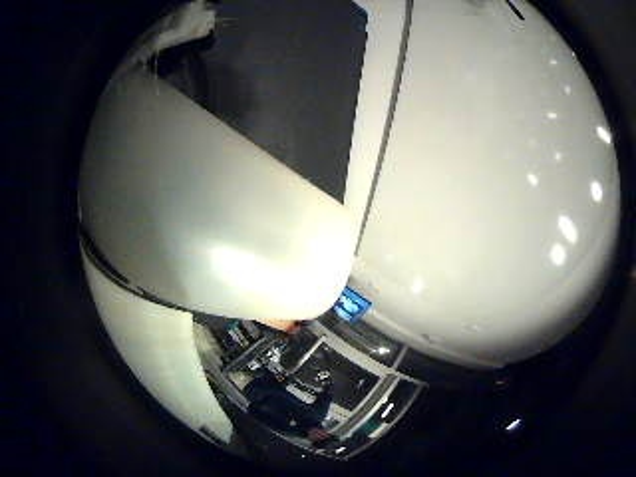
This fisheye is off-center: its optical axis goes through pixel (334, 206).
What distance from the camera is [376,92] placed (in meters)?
0.49

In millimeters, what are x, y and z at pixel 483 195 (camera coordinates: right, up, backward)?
(517, 41, -451)

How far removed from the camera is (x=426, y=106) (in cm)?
42.7

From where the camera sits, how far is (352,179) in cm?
77.0

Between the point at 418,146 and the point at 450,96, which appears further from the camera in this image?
the point at 418,146

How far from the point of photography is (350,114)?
550mm

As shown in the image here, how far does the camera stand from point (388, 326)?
1213 millimetres

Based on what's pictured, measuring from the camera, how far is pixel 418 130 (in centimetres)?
49.0

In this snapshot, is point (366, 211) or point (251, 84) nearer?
point (251, 84)

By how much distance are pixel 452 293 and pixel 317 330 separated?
79.3cm

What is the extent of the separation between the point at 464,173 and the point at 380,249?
1.993 ft

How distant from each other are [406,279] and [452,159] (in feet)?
2.46

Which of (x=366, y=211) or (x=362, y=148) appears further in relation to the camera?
(x=366, y=211)

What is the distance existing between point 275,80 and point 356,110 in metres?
0.39

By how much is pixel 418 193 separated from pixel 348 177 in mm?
351

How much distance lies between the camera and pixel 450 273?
2.211 feet

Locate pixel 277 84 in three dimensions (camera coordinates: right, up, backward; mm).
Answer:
(-168, 288, -271)

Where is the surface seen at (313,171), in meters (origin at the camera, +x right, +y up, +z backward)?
(-0.127, 0.124, -0.524)

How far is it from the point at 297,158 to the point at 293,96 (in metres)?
0.18

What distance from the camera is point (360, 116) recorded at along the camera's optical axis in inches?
22.87

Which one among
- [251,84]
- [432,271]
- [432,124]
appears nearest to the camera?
[251,84]

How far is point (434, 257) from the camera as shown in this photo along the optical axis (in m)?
0.69

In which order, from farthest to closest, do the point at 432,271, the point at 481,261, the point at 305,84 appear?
the point at 432,271, the point at 481,261, the point at 305,84
